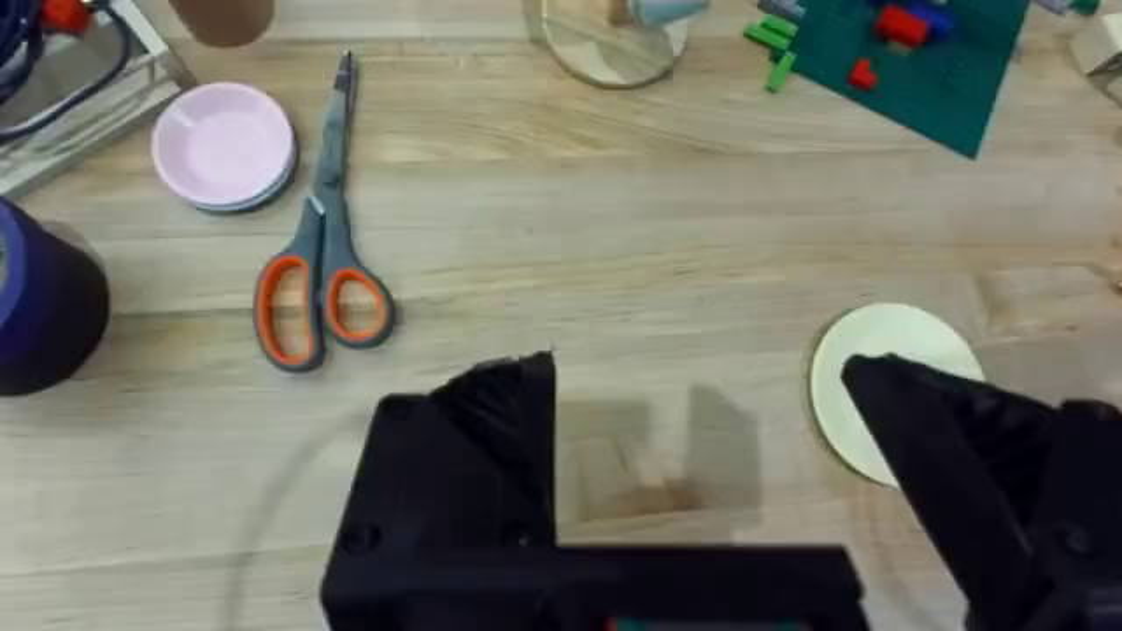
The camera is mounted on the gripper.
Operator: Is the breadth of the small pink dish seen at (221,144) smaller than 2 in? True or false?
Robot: False
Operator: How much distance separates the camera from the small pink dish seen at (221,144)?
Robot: 15.3 in
